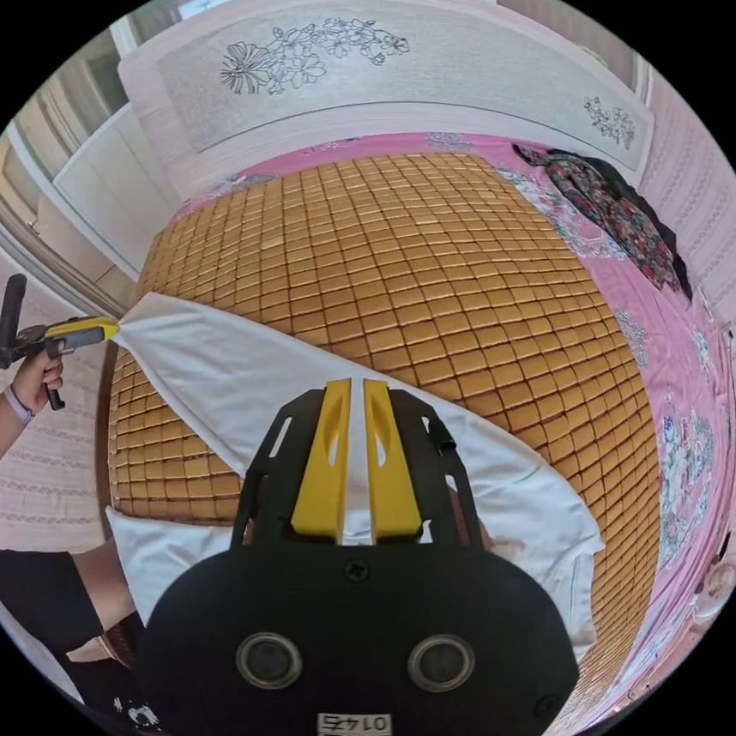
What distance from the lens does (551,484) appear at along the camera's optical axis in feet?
0.586

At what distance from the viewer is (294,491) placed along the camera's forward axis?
2.50 inches

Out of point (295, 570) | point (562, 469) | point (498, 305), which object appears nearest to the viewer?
point (295, 570)

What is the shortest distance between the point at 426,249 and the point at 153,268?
50.2cm

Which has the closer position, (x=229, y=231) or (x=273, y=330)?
(x=273, y=330)

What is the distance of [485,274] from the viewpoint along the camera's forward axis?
0.905 feet

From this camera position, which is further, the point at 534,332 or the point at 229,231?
the point at 229,231

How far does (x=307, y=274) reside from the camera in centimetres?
28.8

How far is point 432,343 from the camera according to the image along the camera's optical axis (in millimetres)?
244

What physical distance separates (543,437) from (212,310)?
1.363 feet

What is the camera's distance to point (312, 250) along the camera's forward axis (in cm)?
30.6

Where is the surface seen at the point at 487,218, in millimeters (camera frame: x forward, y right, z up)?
(320, 192, 240)

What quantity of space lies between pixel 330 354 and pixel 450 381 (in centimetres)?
12.1

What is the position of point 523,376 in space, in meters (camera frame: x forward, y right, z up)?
(0.228, 0.166, -0.007)

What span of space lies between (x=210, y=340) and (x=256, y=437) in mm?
138

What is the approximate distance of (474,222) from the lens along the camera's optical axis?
31.5 cm

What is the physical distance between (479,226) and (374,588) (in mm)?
415

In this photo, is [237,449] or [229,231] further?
[229,231]

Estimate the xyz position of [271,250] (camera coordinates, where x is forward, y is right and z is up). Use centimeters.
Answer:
(31.1, -13.7, 17.2)

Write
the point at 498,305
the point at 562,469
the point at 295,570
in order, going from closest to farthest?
the point at 295,570 → the point at 562,469 → the point at 498,305

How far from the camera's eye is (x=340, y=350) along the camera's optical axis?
247mm

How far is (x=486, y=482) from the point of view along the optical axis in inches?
7.35

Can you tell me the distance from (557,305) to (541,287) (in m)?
0.032
